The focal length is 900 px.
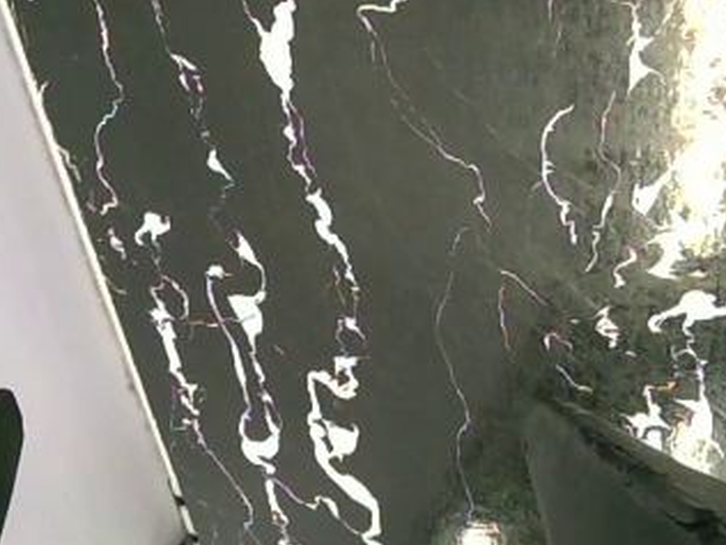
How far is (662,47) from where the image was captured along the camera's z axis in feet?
0.706

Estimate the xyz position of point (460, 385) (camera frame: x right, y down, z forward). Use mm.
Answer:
(32, 38, 305)

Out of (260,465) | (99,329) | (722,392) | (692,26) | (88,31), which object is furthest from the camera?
(99,329)

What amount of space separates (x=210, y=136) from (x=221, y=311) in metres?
0.076

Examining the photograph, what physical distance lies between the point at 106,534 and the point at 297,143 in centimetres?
30.9

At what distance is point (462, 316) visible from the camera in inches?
11.32

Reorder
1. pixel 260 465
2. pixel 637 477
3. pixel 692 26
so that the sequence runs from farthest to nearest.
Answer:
pixel 260 465, pixel 692 26, pixel 637 477

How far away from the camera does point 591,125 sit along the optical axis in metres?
0.234

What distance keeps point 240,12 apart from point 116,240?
4.89 inches

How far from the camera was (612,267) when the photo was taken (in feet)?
0.830

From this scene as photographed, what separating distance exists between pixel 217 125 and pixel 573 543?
0.200m

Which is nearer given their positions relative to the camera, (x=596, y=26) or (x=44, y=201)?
(x=596, y=26)

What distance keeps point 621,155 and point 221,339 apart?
0.179 meters

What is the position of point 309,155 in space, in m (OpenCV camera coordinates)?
(-0.017, -0.037, 0.282)

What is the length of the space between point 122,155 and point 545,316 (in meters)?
0.160

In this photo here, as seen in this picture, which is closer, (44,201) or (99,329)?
(44,201)

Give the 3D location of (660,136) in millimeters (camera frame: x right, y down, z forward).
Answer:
(72, -33, 227)

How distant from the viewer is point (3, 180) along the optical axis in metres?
0.382

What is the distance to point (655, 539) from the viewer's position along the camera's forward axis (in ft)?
0.337

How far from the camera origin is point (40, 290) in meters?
0.414

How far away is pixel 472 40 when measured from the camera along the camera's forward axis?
23.6 centimetres

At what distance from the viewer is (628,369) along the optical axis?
269mm

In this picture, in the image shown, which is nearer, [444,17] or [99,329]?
[444,17]
